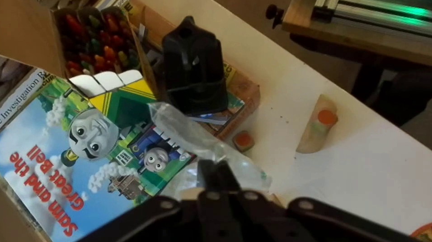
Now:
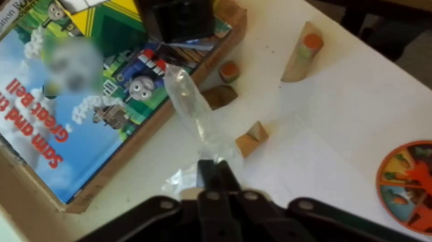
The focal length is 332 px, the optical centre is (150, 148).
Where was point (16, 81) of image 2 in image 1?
[36, 147]
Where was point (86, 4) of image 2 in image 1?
[104, 89]
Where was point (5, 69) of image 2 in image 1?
[27, 136]
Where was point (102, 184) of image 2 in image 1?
out of view
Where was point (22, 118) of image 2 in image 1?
[41, 184]
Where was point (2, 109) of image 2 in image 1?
[22, 174]
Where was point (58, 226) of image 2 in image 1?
out of view
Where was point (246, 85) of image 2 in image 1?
[261, 155]
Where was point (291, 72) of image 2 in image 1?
[306, 144]
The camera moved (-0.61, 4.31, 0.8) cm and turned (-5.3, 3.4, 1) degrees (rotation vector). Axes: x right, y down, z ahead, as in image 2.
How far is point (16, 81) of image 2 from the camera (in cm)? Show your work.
Same point in image 1: (36, 147)
Lens distortion: small
Corrected for the turn = (36, 147) rotated by (5.3, -3.4, -1) degrees = (13, 118)
Shift in y = 118 - 81 = 37 px
Pixels from centre = 118 - 148 = -30 px
Depth = (focal length × move down - pixels from centre × move ahead) / shift = (332 × 4.31 - (-30) × 0.8) / 37 = (1430.92 - (-24)) / 37 = 1454.92 / 37 = 39.3 cm
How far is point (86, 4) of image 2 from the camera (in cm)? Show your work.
Same point in image 1: (104, 89)
Lens distortion: small
Corrected for the turn = (104, 89) rotated by (5.3, -3.4, -1) degrees = (81, 57)
Shift in y = 57 - 4 = 53 px
Pixels from centre = 57 - 148 = -91 px
Depth = (focal length × move down - pixels from centre × move ahead) / shift = (332 × 4.31 - (-91) × 0.8) / 53 = (1430.92 - (-72.8)) / 53 = 1503.72 / 53 = 28.4 cm
